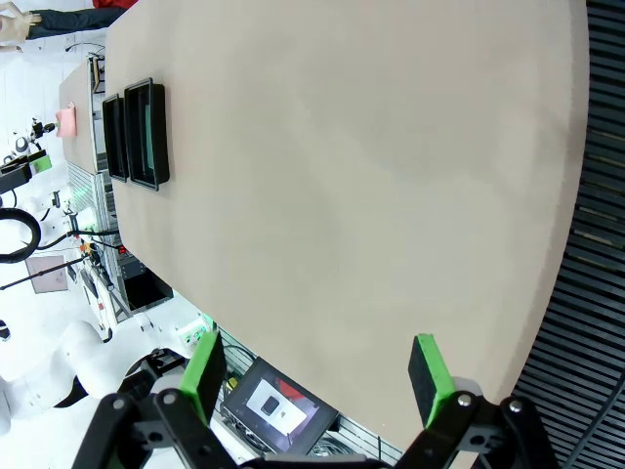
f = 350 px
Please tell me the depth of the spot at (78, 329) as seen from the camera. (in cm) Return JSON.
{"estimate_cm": 76.5}
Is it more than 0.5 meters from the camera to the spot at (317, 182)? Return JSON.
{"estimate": false}
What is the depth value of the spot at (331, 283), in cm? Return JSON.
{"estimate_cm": 36.2}
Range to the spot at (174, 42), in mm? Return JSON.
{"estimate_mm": 448}
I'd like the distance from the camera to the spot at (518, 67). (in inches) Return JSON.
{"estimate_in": 7.2}
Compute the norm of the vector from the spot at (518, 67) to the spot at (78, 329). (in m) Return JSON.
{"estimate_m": 1.014}
